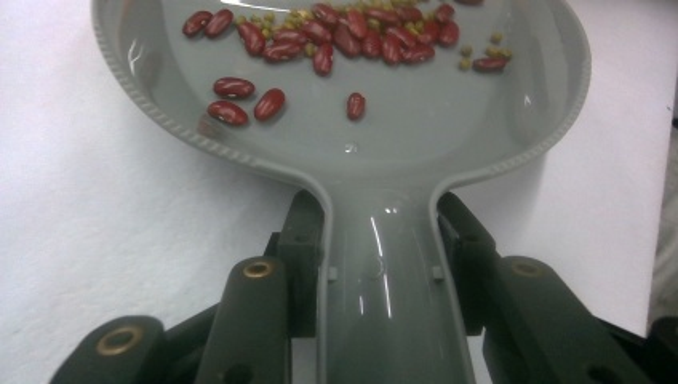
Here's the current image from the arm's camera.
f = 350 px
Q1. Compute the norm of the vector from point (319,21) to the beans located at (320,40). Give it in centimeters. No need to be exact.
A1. Around 1 cm, point to point.

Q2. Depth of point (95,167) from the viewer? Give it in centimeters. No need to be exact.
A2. About 12 cm from the camera.

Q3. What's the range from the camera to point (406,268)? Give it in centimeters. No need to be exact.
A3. Around 8 cm.

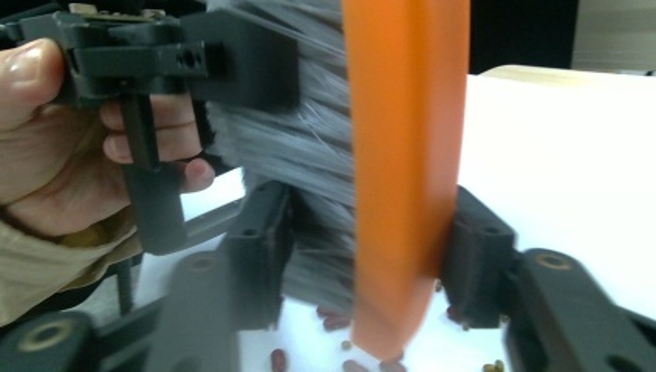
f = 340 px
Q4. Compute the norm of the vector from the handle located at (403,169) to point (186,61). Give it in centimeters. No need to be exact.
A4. Around 7 cm, point to point.

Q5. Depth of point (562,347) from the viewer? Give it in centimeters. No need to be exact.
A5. About 5 cm from the camera.

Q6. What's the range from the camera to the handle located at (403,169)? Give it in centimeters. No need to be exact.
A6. Around 8 cm.

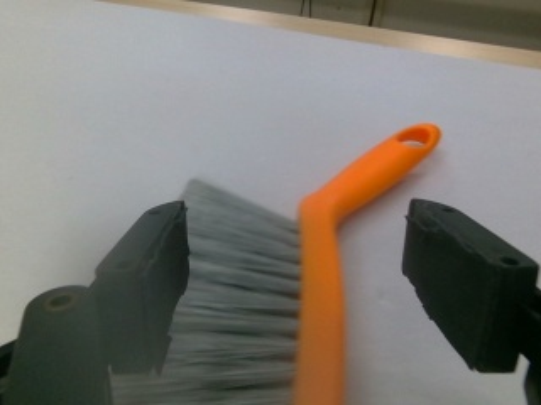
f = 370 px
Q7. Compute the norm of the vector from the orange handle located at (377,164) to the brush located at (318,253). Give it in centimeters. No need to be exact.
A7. Around 6 cm, point to point.

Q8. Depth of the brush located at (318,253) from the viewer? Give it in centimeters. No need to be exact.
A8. About 16 cm from the camera.

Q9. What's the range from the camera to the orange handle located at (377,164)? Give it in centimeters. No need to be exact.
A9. Around 19 cm.

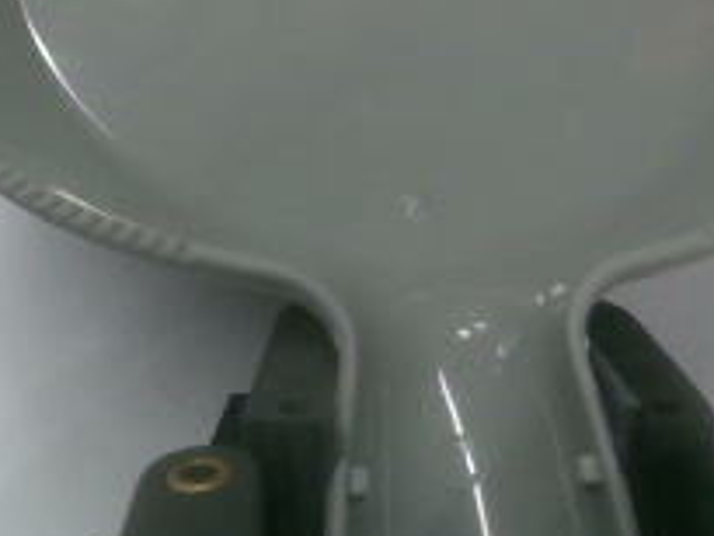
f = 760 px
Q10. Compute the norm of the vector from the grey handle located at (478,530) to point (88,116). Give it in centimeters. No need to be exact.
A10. Around 12 cm, point to point.

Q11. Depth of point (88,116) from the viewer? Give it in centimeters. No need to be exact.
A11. About 15 cm from the camera.

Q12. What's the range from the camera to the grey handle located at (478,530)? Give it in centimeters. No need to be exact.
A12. Around 8 cm.

